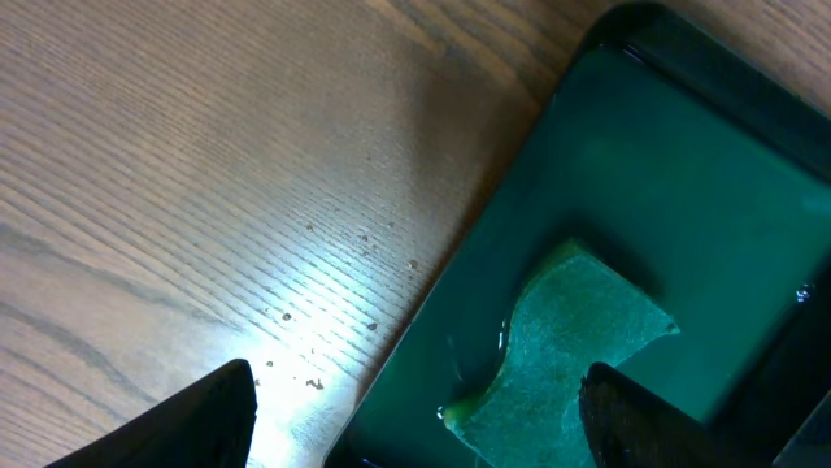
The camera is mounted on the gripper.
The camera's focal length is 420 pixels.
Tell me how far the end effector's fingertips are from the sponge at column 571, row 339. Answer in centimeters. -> The gap is 13.3 cm.
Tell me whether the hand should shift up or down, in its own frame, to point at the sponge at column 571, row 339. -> It's down.
